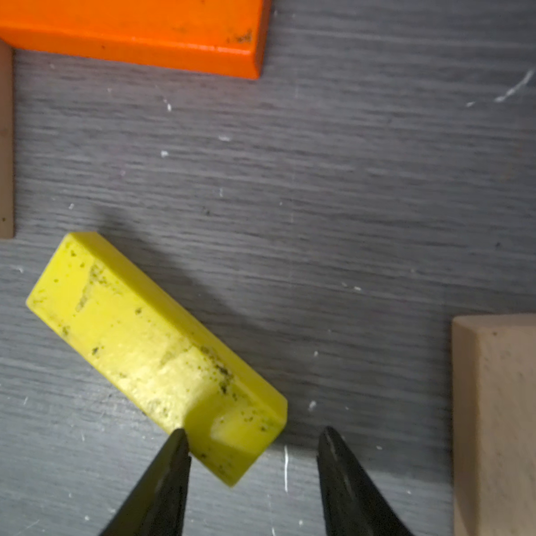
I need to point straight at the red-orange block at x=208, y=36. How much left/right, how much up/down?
1.6 cm to the left and 10.5 cm up in the gripper frame.

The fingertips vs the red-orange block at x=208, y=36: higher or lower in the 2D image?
In the 2D image, the fingertips appear lower than the red-orange block at x=208, y=36.

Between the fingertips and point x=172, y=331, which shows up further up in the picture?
Point x=172, y=331 is further up in the picture.

